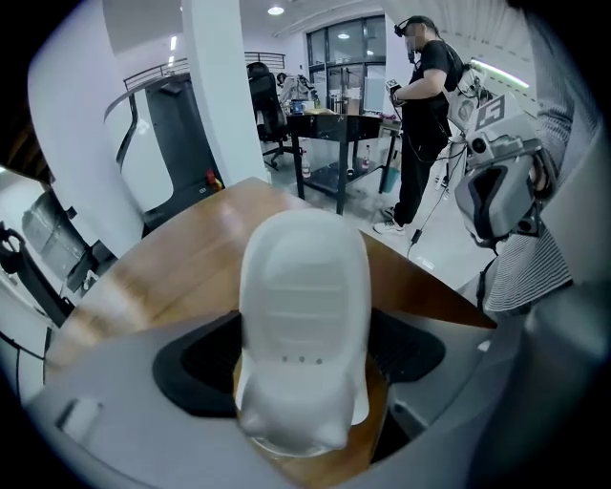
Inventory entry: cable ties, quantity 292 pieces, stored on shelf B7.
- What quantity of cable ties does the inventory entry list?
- 292 pieces
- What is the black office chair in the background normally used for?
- It is used for sitting on, usually while working at a desk.
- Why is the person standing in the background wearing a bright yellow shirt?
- The shirt is black, not yellow.
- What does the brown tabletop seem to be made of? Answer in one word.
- Wood
- What's the distance from my viewpoint to the surface at (365, 196), in centimeters?
- 163.8 cm.
